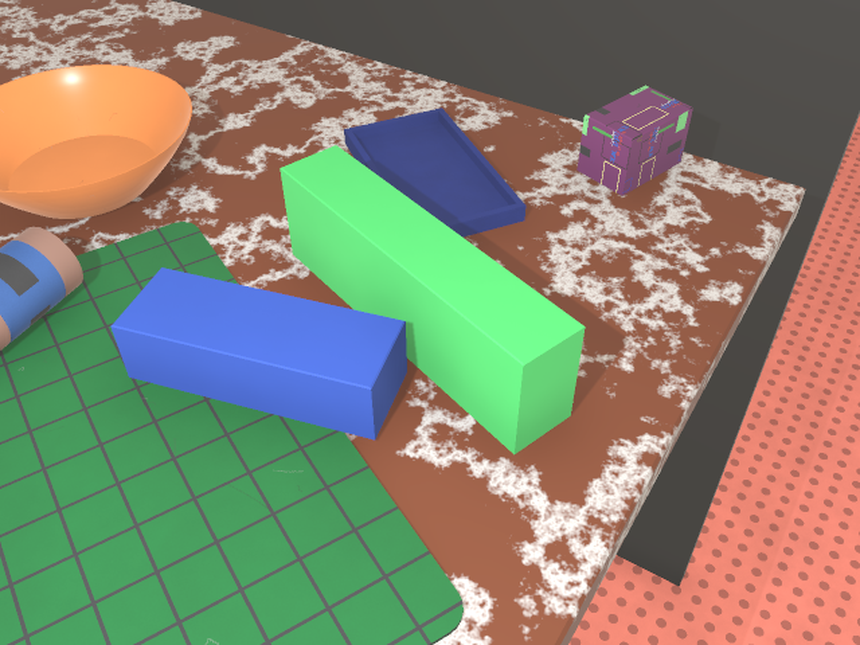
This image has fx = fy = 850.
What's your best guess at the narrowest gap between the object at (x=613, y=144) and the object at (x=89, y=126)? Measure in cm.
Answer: 28
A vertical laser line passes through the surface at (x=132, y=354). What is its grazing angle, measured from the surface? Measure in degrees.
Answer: 0
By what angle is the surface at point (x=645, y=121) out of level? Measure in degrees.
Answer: 0
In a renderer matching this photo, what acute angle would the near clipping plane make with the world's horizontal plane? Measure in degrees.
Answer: 47
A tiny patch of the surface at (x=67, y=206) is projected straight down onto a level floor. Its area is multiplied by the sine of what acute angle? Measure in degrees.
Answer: 39
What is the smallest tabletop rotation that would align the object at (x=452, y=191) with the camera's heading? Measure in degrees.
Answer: 22
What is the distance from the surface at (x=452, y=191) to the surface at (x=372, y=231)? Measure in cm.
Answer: 15
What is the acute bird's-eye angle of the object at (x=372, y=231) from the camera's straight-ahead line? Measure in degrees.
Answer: 39
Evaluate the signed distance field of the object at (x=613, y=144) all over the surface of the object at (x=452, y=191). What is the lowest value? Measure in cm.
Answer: 6
